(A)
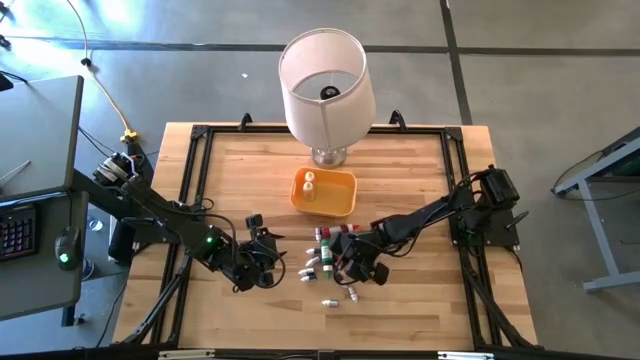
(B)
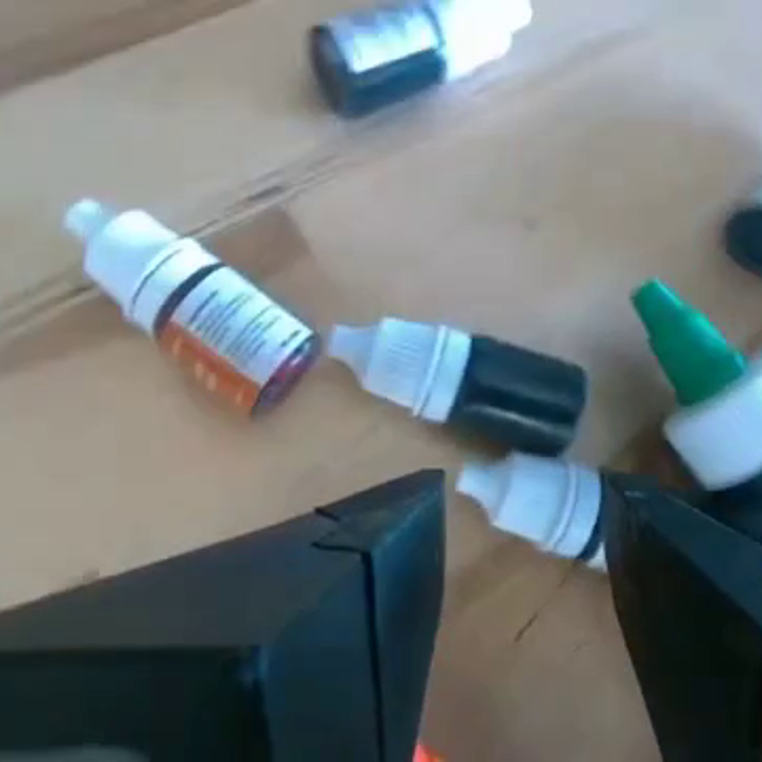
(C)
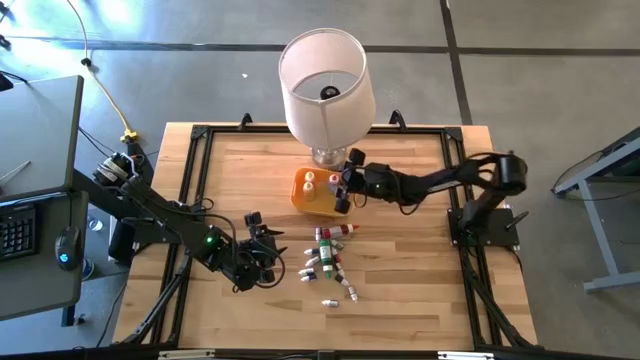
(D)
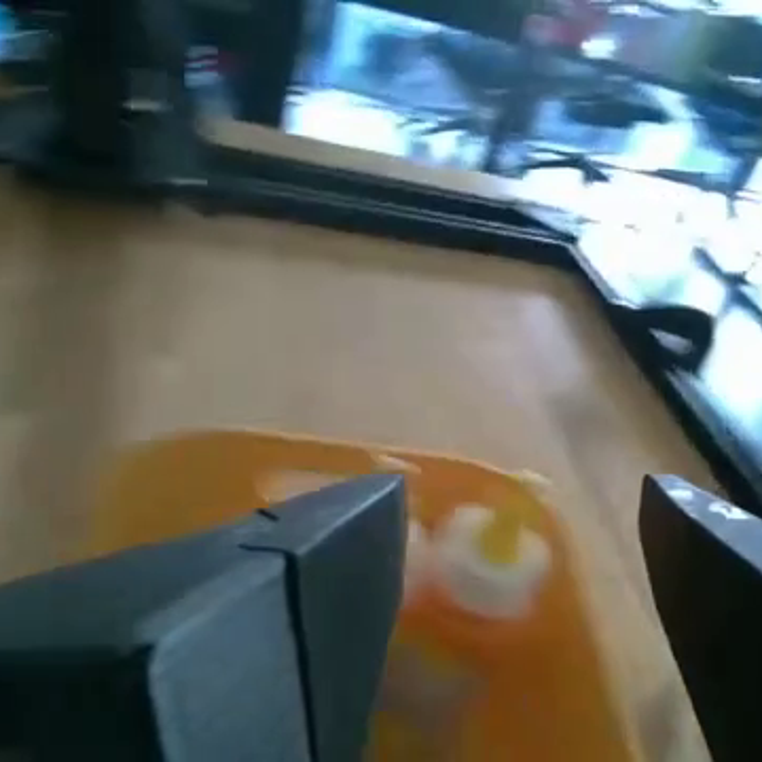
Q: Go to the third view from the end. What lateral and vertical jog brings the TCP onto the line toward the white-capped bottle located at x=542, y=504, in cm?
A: It needs 0.3 centimetres right and 0.8 centimetres down.
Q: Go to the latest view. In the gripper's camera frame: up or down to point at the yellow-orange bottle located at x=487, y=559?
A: Down, toward the yellow-orange bottle located at x=487, y=559.
